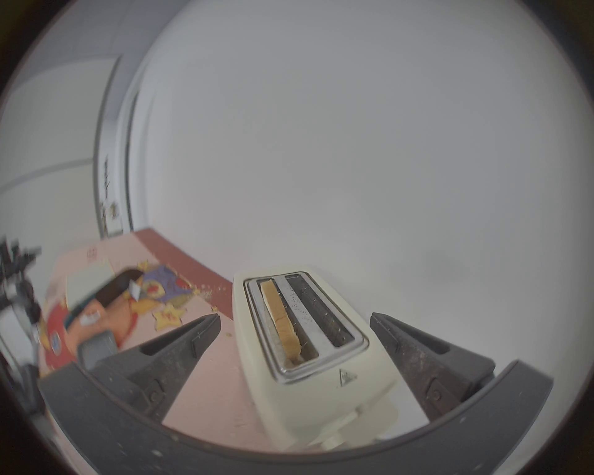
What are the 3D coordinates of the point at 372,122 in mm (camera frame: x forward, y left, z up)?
(192, -110, 167)

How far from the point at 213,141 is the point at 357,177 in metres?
0.369

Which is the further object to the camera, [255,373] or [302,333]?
[302,333]

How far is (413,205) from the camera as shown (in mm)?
194

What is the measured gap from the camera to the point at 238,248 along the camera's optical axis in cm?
38.3

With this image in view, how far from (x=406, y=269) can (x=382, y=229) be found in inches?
2.93

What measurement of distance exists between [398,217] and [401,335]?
0.618 feet

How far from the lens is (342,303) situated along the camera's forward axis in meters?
0.189

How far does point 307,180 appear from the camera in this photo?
0.261 metres

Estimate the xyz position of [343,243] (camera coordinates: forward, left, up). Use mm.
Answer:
(257, -77, -11)

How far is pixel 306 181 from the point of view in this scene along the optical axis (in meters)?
0.264

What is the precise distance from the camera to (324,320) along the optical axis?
158 millimetres

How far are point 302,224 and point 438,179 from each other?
8.87 inches

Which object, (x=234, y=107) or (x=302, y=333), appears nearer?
(x=302, y=333)

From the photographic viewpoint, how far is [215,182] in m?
0.376

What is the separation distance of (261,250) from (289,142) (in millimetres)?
227

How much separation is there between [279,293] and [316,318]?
0.057 metres

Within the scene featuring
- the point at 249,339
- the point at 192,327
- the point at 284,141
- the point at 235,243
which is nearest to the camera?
the point at 192,327

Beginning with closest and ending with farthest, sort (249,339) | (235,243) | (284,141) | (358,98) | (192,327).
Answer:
(192,327) → (249,339) → (358,98) → (284,141) → (235,243)

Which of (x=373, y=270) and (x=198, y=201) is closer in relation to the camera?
(x=373, y=270)

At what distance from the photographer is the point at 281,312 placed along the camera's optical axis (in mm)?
158

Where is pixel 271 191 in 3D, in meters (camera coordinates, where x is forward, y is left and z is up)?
(0.301, 0.049, 0.086)

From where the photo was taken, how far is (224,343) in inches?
10.21
